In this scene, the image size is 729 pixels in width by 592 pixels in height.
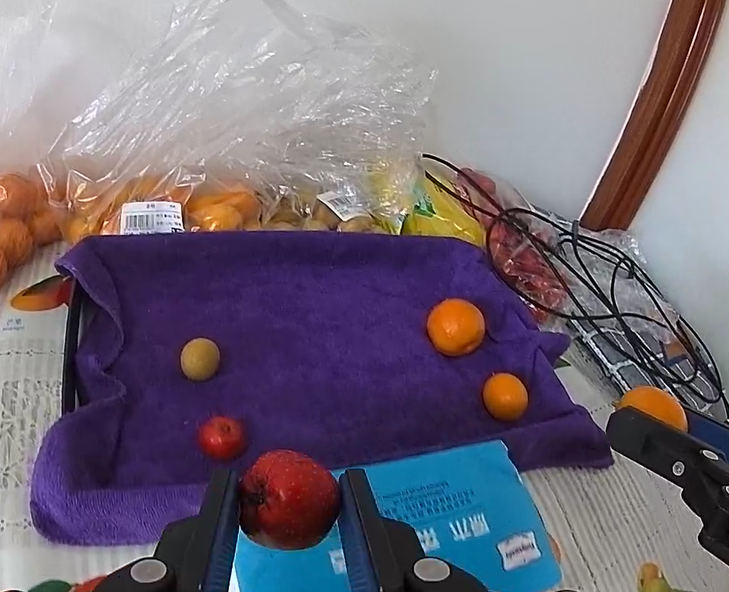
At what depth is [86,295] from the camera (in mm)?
271

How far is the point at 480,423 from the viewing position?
0.313 meters

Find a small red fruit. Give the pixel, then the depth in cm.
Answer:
(222, 436), 22.6 cm

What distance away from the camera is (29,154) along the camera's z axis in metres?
0.294

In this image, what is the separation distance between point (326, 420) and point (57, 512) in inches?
6.48

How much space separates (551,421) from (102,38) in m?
0.446

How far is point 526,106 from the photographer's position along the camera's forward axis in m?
0.534

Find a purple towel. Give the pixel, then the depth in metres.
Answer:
[295,324], 0.332 metres

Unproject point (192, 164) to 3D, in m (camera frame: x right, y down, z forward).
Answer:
(-0.125, -0.103, 0.326)

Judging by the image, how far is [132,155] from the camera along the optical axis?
30.5cm

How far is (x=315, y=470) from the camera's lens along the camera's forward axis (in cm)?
10.9

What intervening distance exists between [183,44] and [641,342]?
1.638 feet

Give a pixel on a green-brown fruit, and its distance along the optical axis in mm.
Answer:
(200, 360), 260 mm

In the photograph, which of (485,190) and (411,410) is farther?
(485,190)

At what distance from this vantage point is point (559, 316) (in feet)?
1.318

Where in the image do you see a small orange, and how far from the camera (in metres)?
[506,395], 0.310 metres

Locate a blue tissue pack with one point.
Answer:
[472, 505]

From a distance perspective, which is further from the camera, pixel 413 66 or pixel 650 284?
pixel 650 284

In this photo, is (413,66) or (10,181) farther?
(413,66)

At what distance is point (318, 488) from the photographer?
0.105m

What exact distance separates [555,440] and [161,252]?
0.307 metres

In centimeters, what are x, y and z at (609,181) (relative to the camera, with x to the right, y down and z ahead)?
(39.3, -19.1, 65.6)
